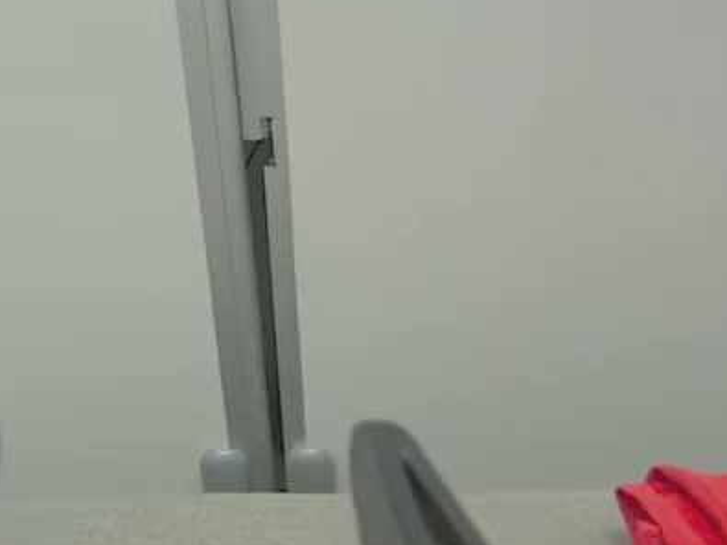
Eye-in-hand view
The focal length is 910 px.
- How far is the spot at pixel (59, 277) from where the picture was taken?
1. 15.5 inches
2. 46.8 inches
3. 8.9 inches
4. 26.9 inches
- 4.
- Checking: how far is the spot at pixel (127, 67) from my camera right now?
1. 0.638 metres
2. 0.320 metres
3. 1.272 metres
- 1.
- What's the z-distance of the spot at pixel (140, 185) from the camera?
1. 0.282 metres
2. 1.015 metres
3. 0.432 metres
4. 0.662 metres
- 4.
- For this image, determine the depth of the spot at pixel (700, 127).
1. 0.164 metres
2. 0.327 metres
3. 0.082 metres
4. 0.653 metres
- 4.
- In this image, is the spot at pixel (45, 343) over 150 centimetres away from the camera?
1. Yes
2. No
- 2.
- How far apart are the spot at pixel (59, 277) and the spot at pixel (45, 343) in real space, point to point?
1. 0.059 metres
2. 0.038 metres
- 1.
